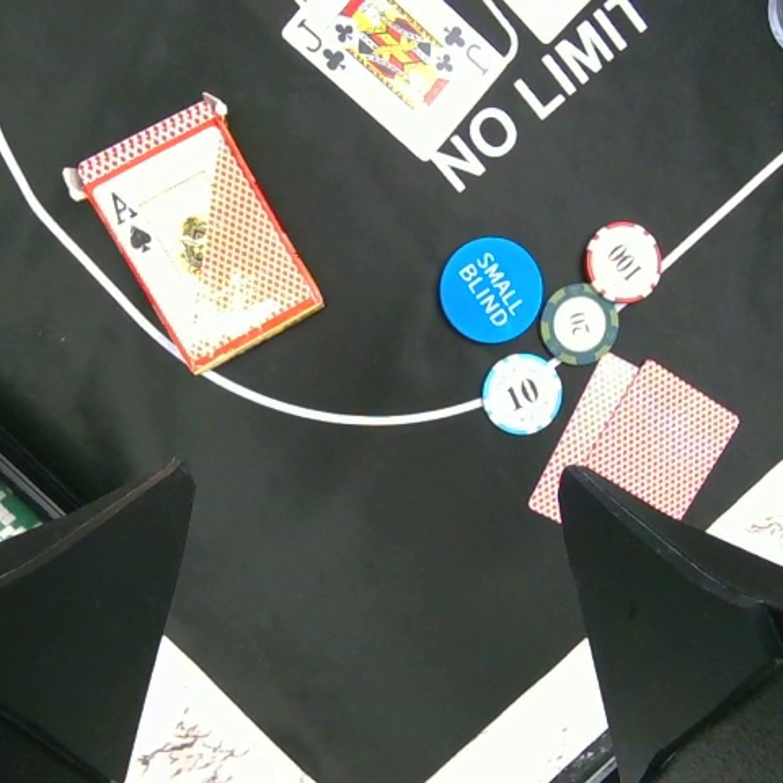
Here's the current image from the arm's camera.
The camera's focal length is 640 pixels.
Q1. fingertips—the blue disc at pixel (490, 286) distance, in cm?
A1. 18.0 centimetres

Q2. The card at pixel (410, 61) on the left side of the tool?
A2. no

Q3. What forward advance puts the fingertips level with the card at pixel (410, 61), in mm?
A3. 231 millimetres

